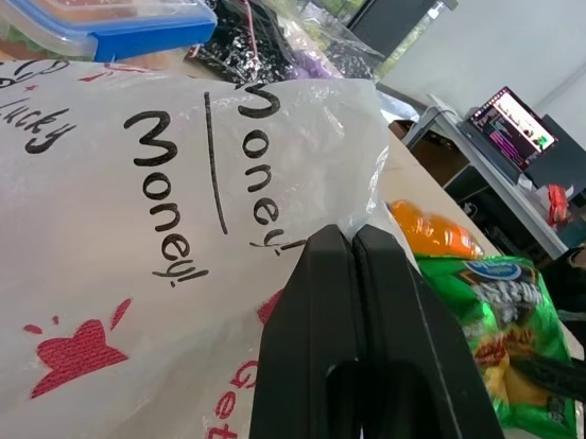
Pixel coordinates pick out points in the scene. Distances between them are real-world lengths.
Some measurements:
Distance, the point at (299, 22) to the point at (554, 349)? Roughly is fine.
Answer:
Approximately 48 centimeters
How much further away from here is the point at (532, 436) than the point at (251, 158)? Roughly is fine.
Answer:
Approximately 24 centimeters
At what distance from the camera does the point at (235, 16) appear? Roughly is fine.
Answer:
Approximately 42 centimeters
